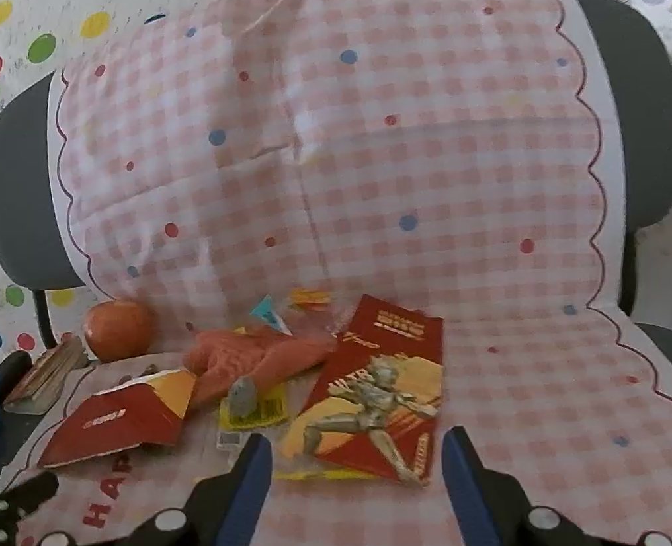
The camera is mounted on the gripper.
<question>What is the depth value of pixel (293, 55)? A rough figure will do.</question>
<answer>33 centimetres</answer>
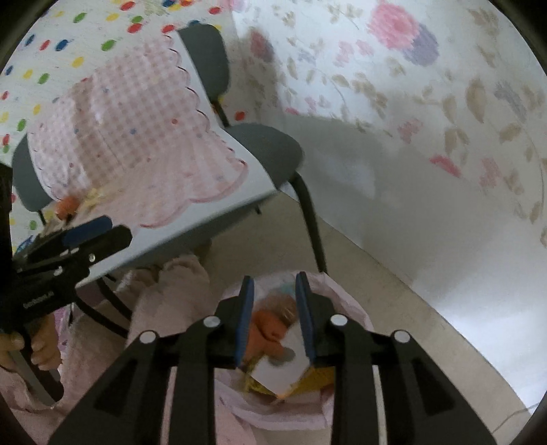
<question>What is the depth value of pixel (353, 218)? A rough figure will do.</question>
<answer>66 centimetres</answer>
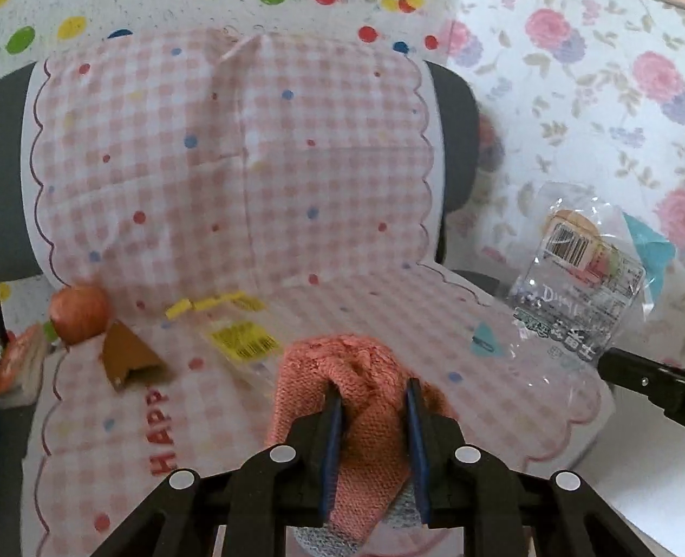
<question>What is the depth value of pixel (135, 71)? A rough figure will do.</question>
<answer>27 centimetres</answer>
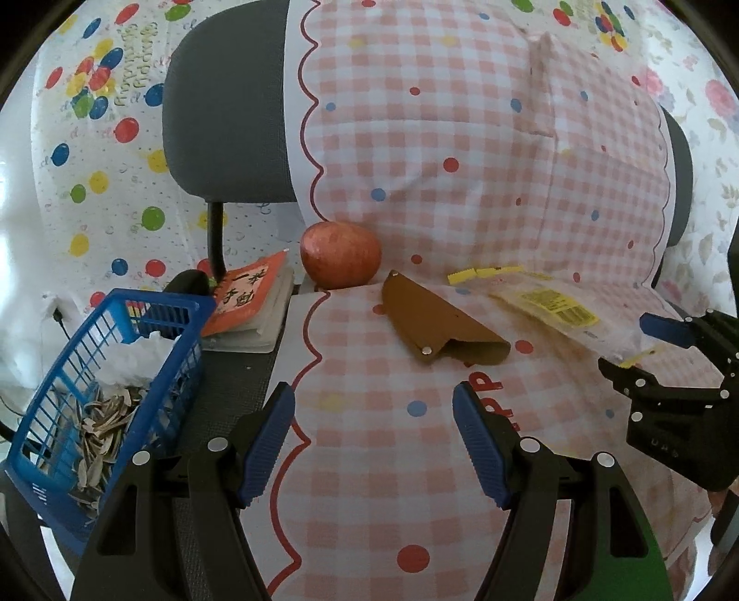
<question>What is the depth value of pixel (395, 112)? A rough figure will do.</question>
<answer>21 centimetres</answer>
